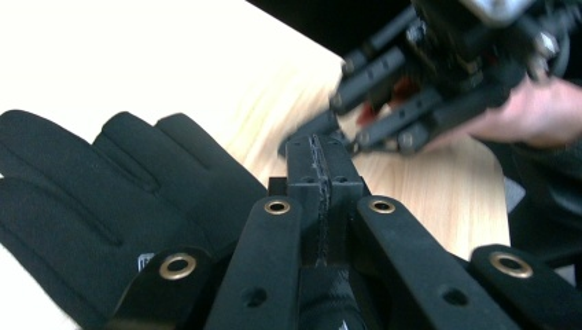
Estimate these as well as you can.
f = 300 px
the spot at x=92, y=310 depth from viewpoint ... 5.1 in
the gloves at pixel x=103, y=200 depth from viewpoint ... 6.1 in
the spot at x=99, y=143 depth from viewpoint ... 6.8 in
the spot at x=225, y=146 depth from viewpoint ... 8.0 in
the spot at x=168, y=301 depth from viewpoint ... 2.0 in
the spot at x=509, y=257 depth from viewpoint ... 2.4 in
